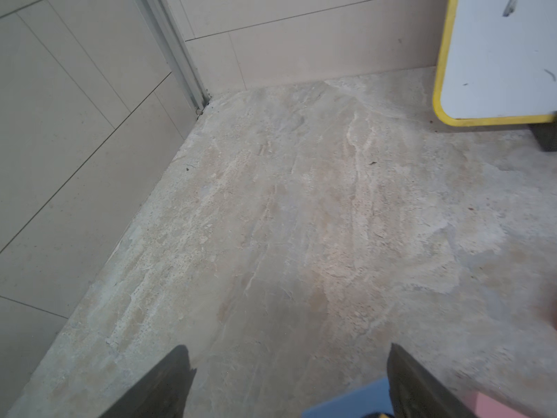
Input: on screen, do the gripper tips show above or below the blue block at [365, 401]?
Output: Above
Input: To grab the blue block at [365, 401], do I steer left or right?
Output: Right
